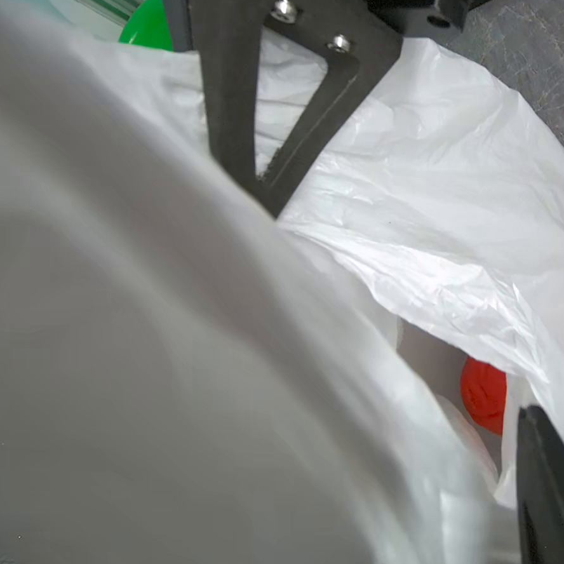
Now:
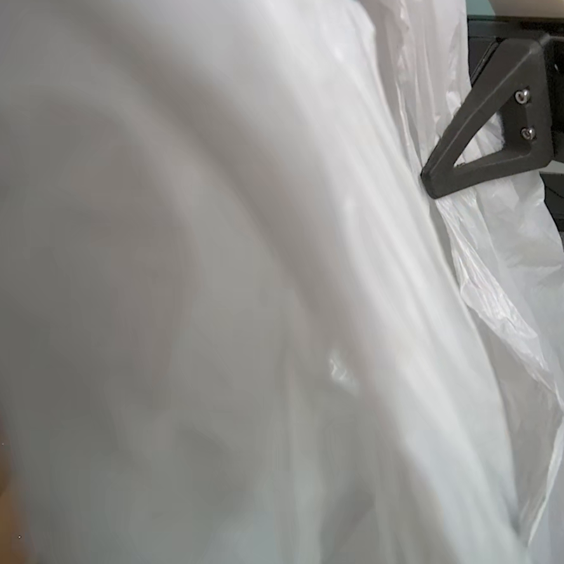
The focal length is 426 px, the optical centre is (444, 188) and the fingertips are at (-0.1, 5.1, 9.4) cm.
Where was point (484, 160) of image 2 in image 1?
[306, 119]
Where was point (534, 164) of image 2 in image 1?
[377, 74]
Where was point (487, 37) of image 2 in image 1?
out of view
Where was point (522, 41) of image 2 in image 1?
out of view
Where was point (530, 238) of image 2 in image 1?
[440, 128]
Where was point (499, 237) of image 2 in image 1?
[401, 153]
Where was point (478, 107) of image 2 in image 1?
[219, 91]
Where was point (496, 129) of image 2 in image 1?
[300, 57]
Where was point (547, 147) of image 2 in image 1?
[381, 37]
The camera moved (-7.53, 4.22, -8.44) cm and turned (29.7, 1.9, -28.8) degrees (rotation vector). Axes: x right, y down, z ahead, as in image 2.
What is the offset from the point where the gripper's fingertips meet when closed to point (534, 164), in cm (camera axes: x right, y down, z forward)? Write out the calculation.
Match in image 1: (377, 74)
Lens distortion: small
Without the rotation = (377, 74) rotated by (-29.7, -1.9, 28.8) degrees = (372, 269)
Shift in x = 372 - 534 = -162 px
Pixels from centre = 372 - 444 = -72 px
Depth = (focal length * move right - pixels from centre * move ahead) / shift = (426 * (-7.53) - (-72) * (-8.44)) / (-162) = (-3207.78 - 607.68) / (-162) = -3815.46 / (-162) = 23.6 cm
Right of the camera = (x - centre x) * depth / focal length = (534 - 444) * 23.6 / 426 = 5.0 cm
Down from the camera = (y - centre y) * depth / focal length = (164 - 188) * 23.6 / 426 = -1.3 cm
From the fingertips = (right, down, depth) - fingertips = (5.0, -1.3, 23.6) - (-0.1, 5.1, 9.4) = (5.1, -6.4, 14.2) cm
If I closed now, would that point be between the fingertips? no
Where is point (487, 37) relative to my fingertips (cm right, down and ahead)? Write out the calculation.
Match in image 1: out of view, so can't triangulate
Depth by eye: about 21.9 cm
Right of the camera: about 2.2 cm
Down from the camera: about -7.3 cm
From the fingertips = (right, down, depth) - fingertips = (2.2, -7.3, 21.9) - (-0.1, 5.1, 9.4) = (2.3, -12.4, 12.5) cm
If I closed now, would that point be between the fingertips? no
